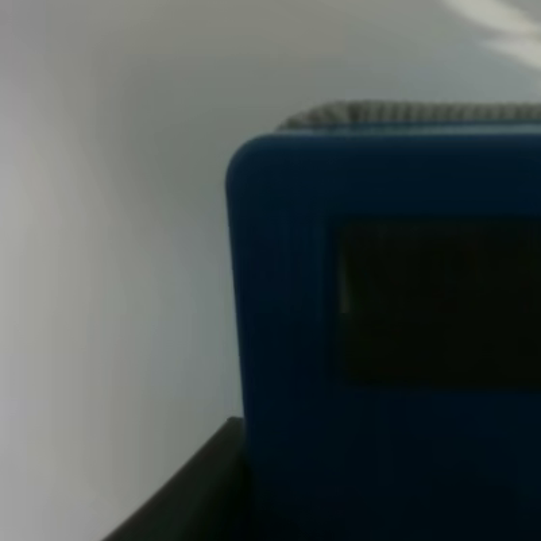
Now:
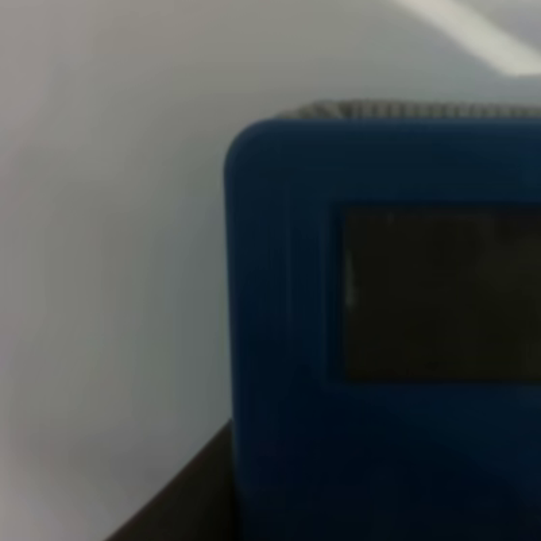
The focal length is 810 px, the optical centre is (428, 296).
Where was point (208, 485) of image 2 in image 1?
on the gripper
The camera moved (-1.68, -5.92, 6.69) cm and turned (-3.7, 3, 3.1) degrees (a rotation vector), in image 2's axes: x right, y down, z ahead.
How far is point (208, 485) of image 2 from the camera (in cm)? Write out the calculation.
Match in image 1: it moves with the camera, so can't triangulate
Depth by eye: about 10.4 cm
